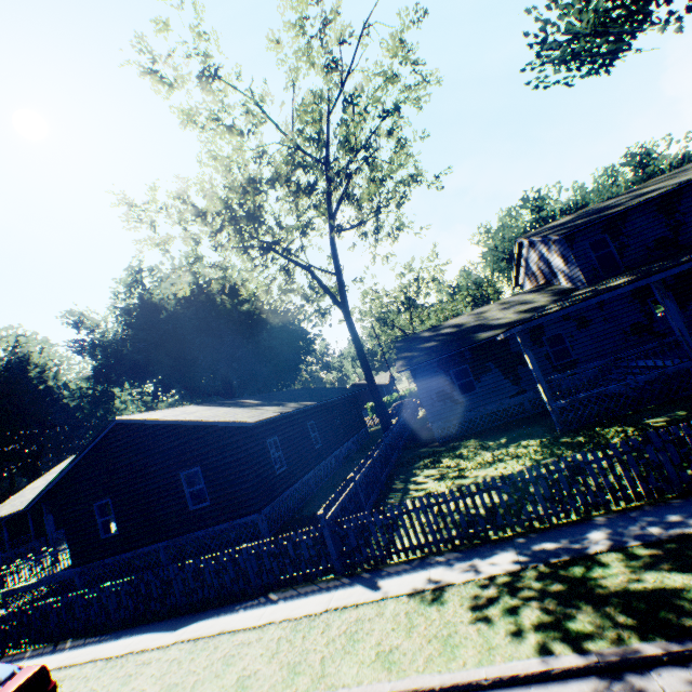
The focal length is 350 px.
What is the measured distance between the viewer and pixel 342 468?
73.5 ft

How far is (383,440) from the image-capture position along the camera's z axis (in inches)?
696

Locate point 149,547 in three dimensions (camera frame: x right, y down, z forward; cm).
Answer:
(-838, 861, 1477)

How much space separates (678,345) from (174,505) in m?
24.3

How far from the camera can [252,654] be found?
21.8 feet

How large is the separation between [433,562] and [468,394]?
1263cm

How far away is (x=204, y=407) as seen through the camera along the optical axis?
1866cm

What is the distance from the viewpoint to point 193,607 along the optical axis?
31.7 ft

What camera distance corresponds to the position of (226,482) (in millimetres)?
14078

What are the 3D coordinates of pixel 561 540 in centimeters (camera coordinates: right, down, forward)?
(417, 376, 670)

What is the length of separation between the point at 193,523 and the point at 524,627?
13399 millimetres

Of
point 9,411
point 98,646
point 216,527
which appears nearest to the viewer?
point 98,646

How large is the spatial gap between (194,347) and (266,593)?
1240 inches

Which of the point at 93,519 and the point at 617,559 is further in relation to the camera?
the point at 93,519

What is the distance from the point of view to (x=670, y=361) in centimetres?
1265

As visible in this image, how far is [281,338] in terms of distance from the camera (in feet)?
114

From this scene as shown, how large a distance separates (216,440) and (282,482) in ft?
12.4

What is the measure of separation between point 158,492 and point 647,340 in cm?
2389

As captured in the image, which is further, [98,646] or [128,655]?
[98,646]

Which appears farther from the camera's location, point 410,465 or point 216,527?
point 410,465

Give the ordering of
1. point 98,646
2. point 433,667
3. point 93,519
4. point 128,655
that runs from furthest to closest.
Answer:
point 93,519 → point 98,646 → point 128,655 → point 433,667

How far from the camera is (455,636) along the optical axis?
17.4 feet

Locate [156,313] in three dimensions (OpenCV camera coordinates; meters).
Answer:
(-18.46, -3.21, 33.66)
